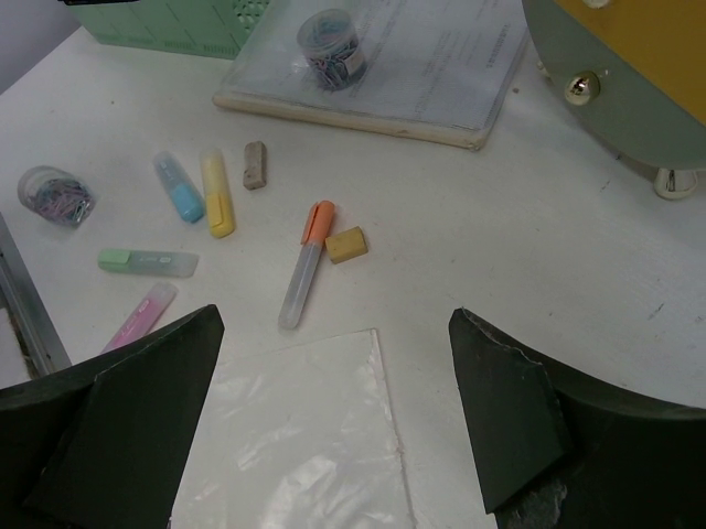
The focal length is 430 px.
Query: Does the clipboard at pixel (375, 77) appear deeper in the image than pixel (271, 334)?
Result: yes
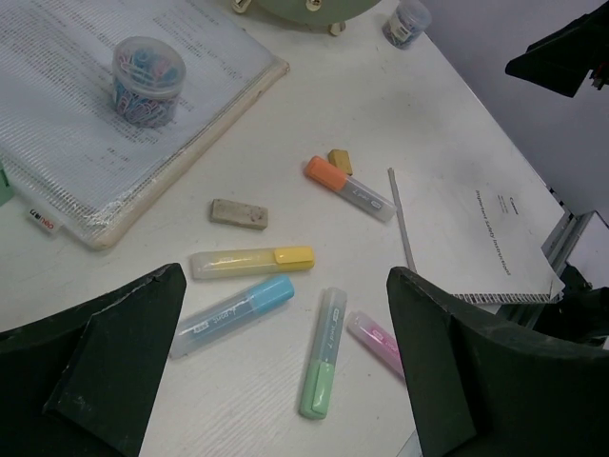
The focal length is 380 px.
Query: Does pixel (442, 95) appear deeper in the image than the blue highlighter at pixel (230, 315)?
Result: yes
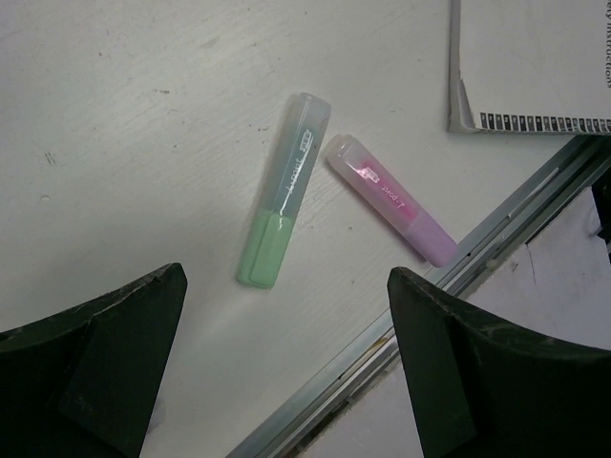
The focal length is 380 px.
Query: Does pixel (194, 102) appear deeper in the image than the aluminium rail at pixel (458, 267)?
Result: no
